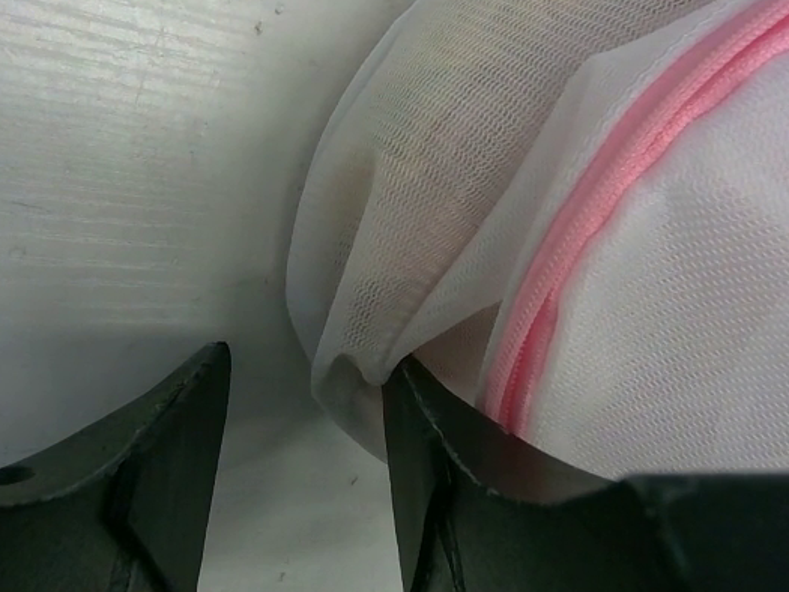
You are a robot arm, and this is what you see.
Q1. Which side edge of the image is the pink zipper seen at [777, 24] close to, left or right?
A1. right

Q2. If the pink zipper seen at [777, 24] were knocked straight sideways toward the farther of the photo's left and right edges, which edge would it head for, left or right?
A2. left

Q3. Measuring x from the photo's centre, increasing to the right, is the laundry bag seen at [556, 205]'s horizontal error negative or positive?
A3. positive

